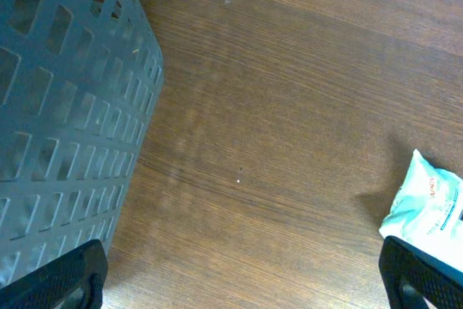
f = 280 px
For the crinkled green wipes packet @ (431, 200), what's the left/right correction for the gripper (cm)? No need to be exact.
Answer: 21 right
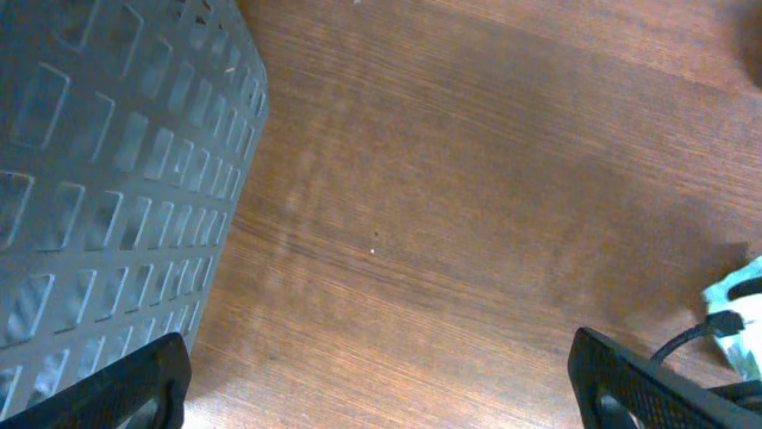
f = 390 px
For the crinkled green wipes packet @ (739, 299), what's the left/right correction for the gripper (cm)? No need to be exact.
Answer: 23 right
